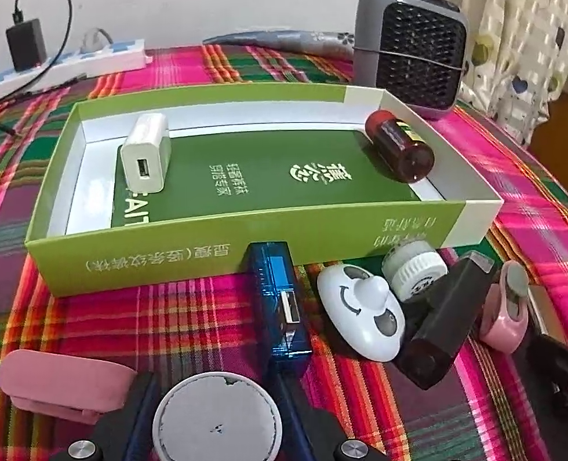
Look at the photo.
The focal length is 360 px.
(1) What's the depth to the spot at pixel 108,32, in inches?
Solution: Roughly 19.4 inches.
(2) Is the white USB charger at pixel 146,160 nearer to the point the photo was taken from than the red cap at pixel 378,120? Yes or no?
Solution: Yes.
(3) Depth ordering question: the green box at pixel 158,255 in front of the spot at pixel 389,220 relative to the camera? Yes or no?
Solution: Yes.
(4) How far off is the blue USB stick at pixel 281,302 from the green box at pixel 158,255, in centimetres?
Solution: Roughly 5.2 centimetres.
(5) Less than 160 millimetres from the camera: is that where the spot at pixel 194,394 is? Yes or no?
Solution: Yes.
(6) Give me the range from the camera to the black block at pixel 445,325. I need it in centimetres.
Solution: Roughly 12.2 centimetres.
